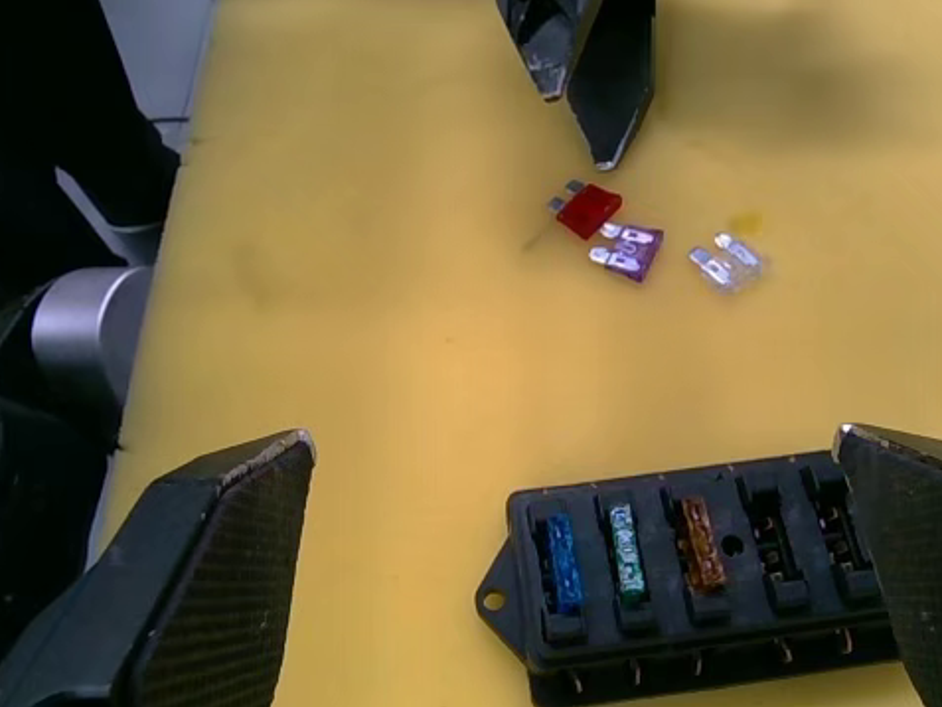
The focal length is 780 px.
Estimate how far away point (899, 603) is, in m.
0.090
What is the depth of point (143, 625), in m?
0.060
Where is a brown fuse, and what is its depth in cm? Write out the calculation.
Location: (704, 567)
Endpoints: (684, 498), (710, 591)
Span in pixels = √((710 - 684)² + (591 - 498)²) = 97 px
Real span ≈ 2.0 cm
Depth = focal length × real span / span in pixels = 780 × 2.0 / 97 = 16.1 cm
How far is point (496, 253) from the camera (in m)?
0.236
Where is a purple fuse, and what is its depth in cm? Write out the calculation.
Location: (630, 251)
Endpoints: (600, 234), (652, 258)
Span in pixels = √((652 - 600)² + (258 - 234)²) = 57 px
Real span ≈ 1.8 cm
Depth = focal length × real span / span in pixels = 780 × 1.8 / 57 = 24.6 cm
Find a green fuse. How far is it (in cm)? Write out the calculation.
Location: (630, 569)
Endpoints: (619, 503), (635, 603)
Span in pixels = √((635 - 619)² + (603 - 503)²) = 101 px
Real span ≈ 2.1 cm
Depth = focal length × real span / span in pixels = 780 × 2.1 / 101 = 16.2 cm
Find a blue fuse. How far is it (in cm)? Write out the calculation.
Location: (569, 593)
Endpoints: (558, 514), (571, 615)
Span in pixels = √((571 - 558)² + (615 - 514)²) = 102 px
Real span ≈ 2.1 cm
Depth = focal length × real span / span in pixels = 780 × 2.1 / 102 = 16.1 cm
